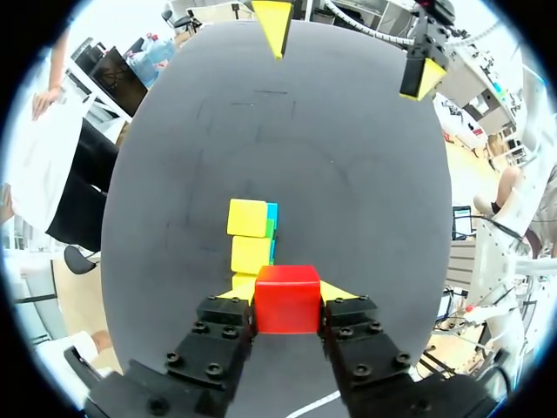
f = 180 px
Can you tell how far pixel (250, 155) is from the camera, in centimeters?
I'd estimate 24.9 centimeters.
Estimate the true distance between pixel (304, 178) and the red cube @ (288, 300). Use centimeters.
Best guess: 19.0 centimeters.
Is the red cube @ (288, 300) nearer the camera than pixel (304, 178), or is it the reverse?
The red cube @ (288, 300) is in front.
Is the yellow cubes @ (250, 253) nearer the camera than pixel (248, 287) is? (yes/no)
No.
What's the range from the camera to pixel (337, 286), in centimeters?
It's 23.1 centimeters away.
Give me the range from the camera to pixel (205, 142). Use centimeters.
The camera is 24.9 centimeters from pixel (205, 142).
